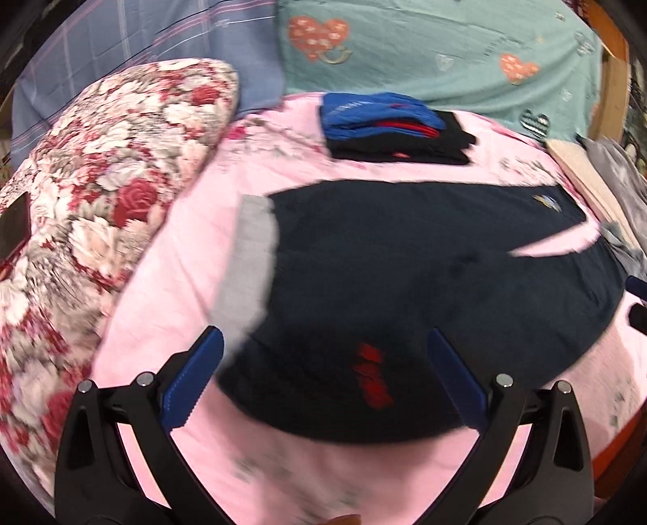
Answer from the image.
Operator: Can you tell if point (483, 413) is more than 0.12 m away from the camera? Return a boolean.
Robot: False
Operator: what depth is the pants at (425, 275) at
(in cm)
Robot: Around 22 cm
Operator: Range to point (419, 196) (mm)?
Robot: Around 323 mm
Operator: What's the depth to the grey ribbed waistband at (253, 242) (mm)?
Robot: Around 246 mm
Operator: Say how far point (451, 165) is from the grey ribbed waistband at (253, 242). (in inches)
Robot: Around 15 in
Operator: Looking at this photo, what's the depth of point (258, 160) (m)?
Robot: Around 0.40 m
